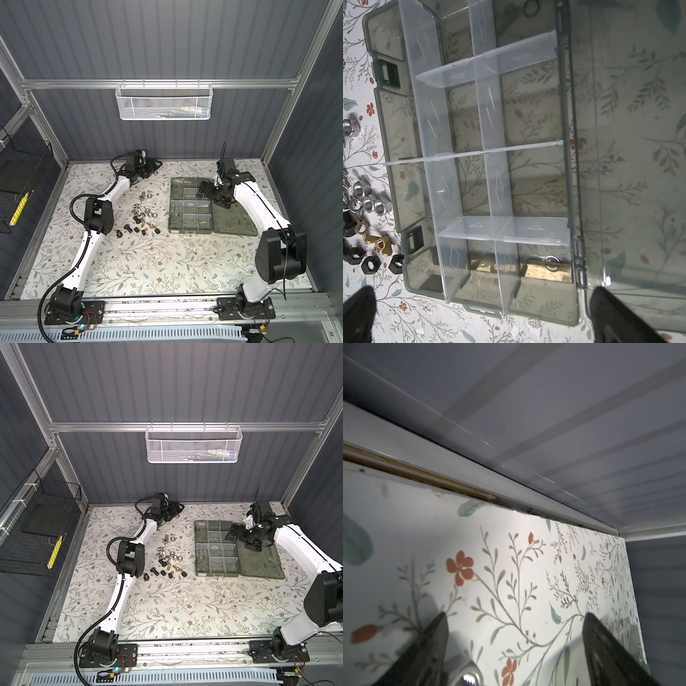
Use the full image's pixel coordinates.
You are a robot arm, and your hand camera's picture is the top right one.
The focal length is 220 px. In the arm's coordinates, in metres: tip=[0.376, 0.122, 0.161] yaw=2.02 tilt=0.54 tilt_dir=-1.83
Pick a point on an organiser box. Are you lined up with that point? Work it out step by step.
Organiser box: pixel (386, 127)
Going straight down, the gripper lands at: (541, 207)
Error right in the picture ≈ -0.170 m
Error up in the picture ≈ 0.082 m
Picture right, in the arm's axes = (cos(yaw), sin(yaw)) = (cos(2.02), sin(2.02)) = (-0.434, 0.901)
Picture up, in the arm's axes = (-sin(yaw), cos(yaw)) = (-0.901, -0.434)
Move = error right · picture right + error up · picture up = -0.170 · (-0.434, 0.901) + 0.082 · (-0.901, -0.434) = (0.000, -0.189) m
New position = tip + move = (0.376, 0.122) + (0.000, -0.189) = (0.376, -0.067) m
Length of the move = √(0.000² + (-0.189)²) = 0.189 m
Lined up (within 0.02 m)? 0.189 ≥ 0.02, so no
